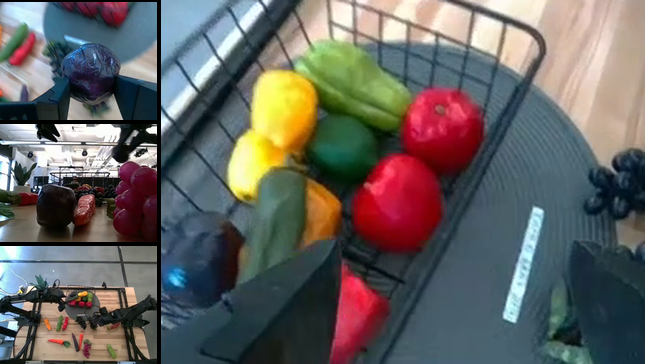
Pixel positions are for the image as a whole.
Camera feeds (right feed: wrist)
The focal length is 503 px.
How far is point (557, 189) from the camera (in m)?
0.420
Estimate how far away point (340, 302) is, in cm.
31.3
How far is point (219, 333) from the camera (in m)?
0.063
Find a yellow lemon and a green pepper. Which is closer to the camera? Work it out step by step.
Yellow lemon: pixel (282, 109), depth ≈ 36.3 cm
Green pepper: pixel (355, 78), depth ≈ 40.2 cm
Comparison: 36.3 < 40.2
Answer: yellow lemon
